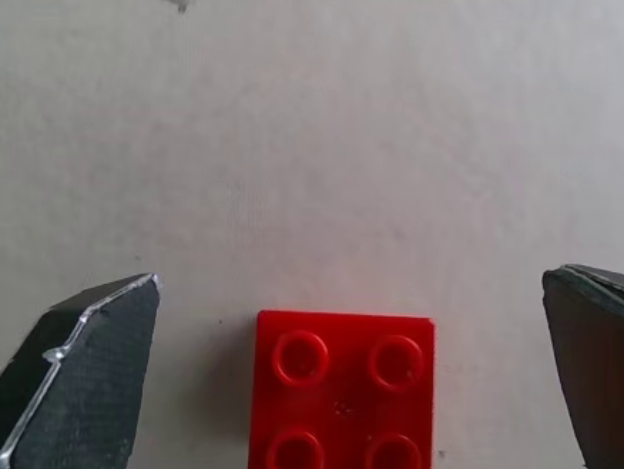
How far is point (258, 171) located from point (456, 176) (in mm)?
47

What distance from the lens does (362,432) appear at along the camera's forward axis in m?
0.097

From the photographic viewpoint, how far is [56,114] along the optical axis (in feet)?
0.427

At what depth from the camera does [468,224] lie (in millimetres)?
133

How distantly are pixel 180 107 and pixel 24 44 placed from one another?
4.1cm

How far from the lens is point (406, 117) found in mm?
136

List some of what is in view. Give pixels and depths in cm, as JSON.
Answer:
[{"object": "red cube", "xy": [342, 406], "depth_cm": 9.8}]

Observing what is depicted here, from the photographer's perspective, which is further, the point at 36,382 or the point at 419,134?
the point at 419,134

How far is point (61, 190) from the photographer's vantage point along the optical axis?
0.420 feet

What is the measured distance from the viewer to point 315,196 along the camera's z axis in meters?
0.132

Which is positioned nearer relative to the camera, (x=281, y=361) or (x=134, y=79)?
(x=281, y=361)

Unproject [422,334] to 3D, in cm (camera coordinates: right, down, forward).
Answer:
(2.0, 1.8, 10.0)

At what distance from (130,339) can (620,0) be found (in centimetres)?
14.5

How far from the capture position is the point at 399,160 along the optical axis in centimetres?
13.4

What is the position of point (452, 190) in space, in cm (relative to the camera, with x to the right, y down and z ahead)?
(3.4, -1.1, 13.4)

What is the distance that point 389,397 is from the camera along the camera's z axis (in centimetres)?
9.8

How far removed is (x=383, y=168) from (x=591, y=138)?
0.175 feet
